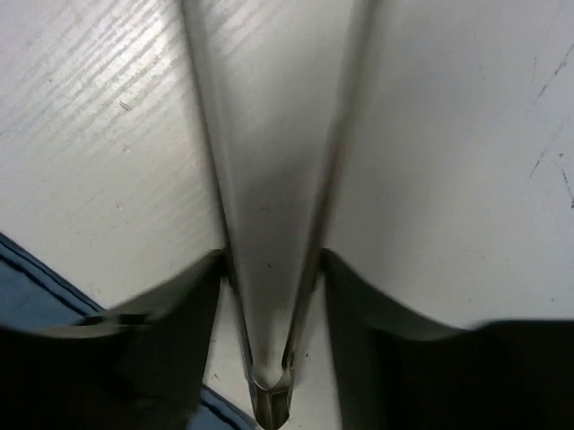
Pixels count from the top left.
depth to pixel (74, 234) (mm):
148
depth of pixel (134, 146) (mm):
135
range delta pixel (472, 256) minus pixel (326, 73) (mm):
40
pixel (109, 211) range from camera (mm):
145
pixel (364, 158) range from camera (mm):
145
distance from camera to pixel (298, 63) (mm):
127
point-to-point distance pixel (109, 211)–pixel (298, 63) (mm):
96
